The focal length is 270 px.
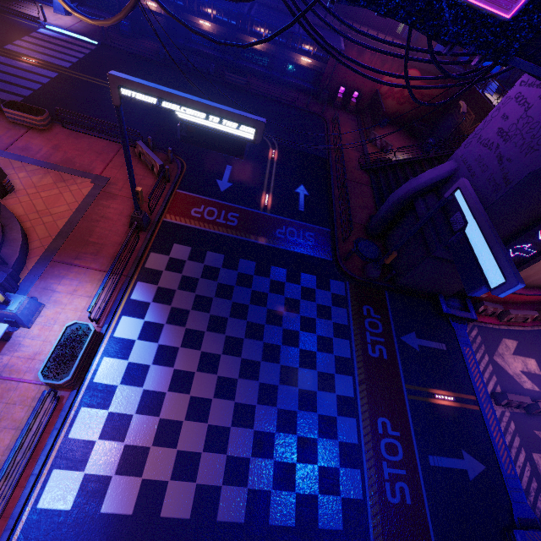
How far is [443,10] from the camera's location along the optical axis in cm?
751

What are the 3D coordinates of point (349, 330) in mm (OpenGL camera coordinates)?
(4246, -3201, -14531)

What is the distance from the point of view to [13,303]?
32.8 ft

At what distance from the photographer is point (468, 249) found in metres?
10.1

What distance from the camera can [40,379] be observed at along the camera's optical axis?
9086mm

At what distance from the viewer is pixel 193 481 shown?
9453mm

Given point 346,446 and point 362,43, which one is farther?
point 346,446

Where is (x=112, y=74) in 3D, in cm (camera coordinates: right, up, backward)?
(-512, 635, -878)

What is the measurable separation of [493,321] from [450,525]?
1206cm

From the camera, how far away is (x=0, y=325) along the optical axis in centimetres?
976

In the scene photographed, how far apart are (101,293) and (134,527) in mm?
8518

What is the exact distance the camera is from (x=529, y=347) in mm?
17266

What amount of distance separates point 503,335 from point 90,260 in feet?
79.6

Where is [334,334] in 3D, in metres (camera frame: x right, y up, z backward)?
(3.34, -3.34, -14.15)

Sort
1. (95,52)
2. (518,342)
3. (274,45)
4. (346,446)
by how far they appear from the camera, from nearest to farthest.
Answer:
1. (346,446)
2. (518,342)
3. (95,52)
4. (274,45)

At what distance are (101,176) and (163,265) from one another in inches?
280

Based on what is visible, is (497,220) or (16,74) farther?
(16,74)

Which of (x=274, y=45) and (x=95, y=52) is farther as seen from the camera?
(x=274, y=45)

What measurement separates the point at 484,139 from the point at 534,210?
4.08 metres

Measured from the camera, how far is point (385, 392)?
13094mm

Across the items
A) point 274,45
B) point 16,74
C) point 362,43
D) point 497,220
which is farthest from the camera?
point 274,45

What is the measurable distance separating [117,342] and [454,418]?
1607 centimetres

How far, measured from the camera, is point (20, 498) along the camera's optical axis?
809cm
